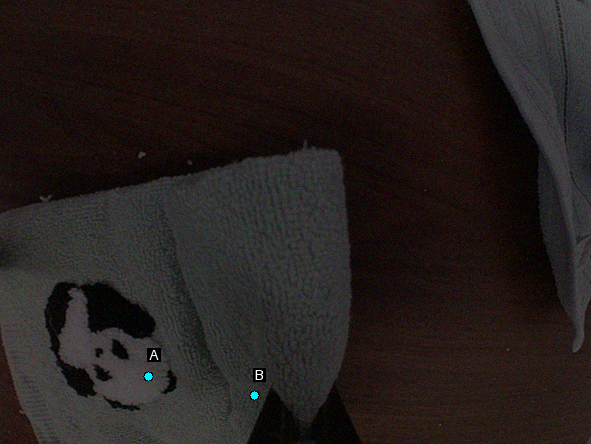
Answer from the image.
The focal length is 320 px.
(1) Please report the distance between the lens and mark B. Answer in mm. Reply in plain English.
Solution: That's 97 millimeters.
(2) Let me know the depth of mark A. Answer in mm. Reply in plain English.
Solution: Roughly 104 millimeters from the viewpoint.
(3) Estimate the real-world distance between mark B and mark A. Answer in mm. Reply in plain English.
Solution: About 43 millimeters, straight-line.
